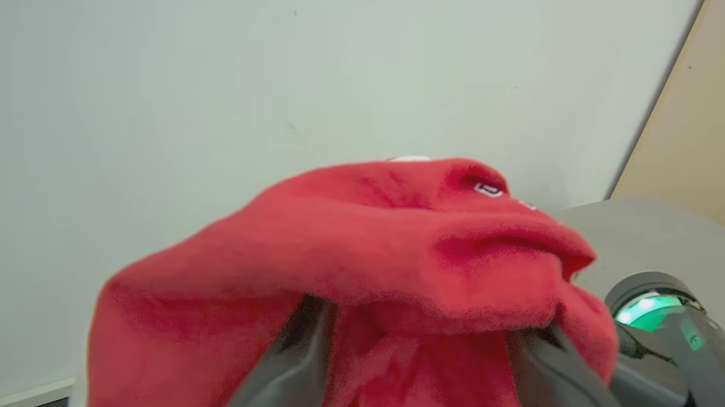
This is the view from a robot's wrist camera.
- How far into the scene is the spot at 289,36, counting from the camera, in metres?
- Roughly 0.633 metres.
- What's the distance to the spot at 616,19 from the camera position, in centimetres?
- Roughly 110.9 centimetres.
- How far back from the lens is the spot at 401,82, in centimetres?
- Roughly 78.3 centimetres.
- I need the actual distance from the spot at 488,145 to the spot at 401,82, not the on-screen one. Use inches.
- Roughly 13.1 inches.
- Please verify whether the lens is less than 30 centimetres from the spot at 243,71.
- Nope.
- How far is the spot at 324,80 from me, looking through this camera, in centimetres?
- Roughly 69.3 centimetres.
